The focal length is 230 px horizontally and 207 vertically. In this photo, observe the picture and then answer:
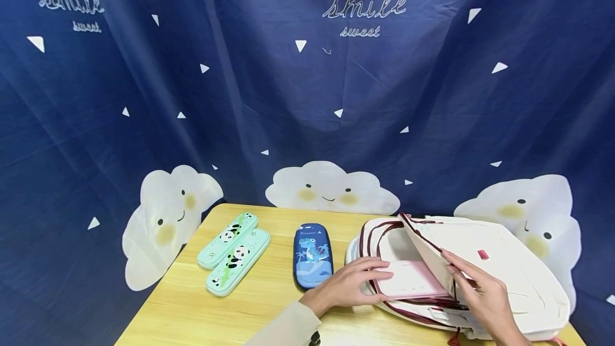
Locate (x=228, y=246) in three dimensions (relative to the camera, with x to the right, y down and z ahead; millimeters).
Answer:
(-237, 238, 654)

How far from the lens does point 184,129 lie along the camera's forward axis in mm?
683

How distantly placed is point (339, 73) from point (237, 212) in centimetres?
62.2

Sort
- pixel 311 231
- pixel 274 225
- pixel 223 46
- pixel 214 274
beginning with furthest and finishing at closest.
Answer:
pixel 274 225 > pixel 311 231 > pixel 214 274 > pixel 223 46

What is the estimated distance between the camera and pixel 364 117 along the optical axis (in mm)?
525

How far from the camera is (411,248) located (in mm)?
642

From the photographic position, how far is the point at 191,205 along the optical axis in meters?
0.75

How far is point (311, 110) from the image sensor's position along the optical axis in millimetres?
533

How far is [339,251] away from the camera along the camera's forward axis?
2.130ft

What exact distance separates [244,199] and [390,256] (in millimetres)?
547

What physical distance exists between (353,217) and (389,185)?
0.640 ft

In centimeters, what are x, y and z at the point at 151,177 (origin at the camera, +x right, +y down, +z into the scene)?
(-40.5, 1.4, 57.5)

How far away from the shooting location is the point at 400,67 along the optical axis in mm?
445

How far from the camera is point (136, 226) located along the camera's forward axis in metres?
0.53

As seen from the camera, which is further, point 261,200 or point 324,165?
point 261,200

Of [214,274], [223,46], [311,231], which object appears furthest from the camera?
[311,231]

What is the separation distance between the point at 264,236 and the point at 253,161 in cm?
26.0

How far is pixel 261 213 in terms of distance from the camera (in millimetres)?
831

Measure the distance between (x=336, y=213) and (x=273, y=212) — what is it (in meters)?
0.23

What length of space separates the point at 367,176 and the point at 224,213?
1.730 ft

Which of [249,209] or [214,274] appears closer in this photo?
[214,274]

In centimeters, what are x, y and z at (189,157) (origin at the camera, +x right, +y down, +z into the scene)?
(-39.1, -5.4, 73.2)

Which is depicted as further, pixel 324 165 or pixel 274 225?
pixel 274 225
